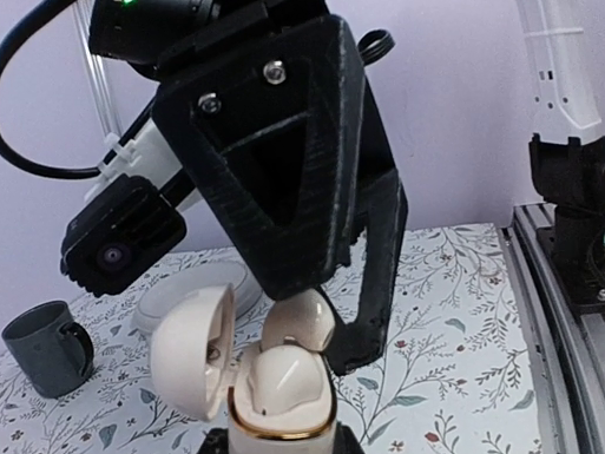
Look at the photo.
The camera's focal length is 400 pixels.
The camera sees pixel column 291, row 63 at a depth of 4.1 inches.
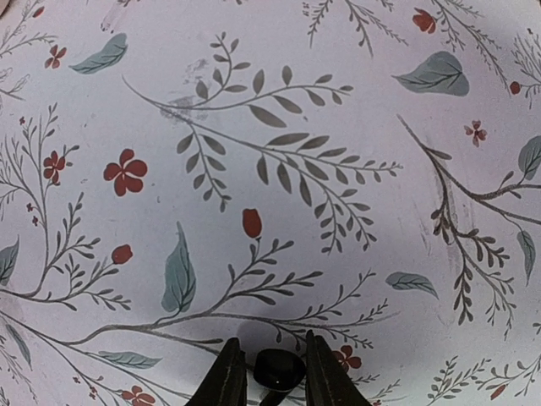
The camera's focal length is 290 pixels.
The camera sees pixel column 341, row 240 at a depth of 3.7 inches.
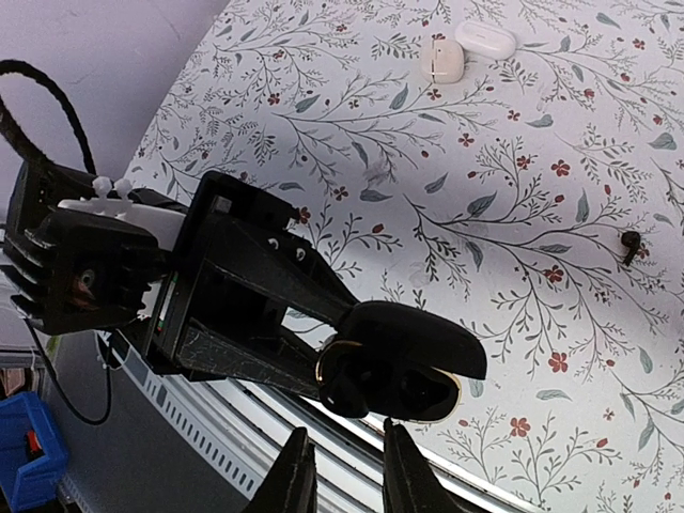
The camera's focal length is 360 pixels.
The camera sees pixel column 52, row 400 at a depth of 20.0 inches.
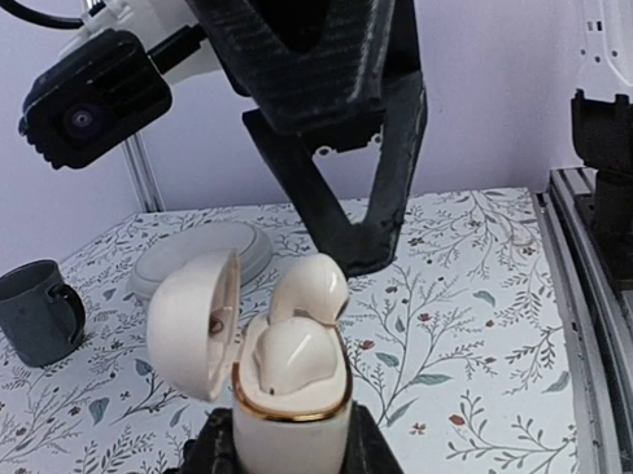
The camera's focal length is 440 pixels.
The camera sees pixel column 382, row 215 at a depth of 4.8 inches.
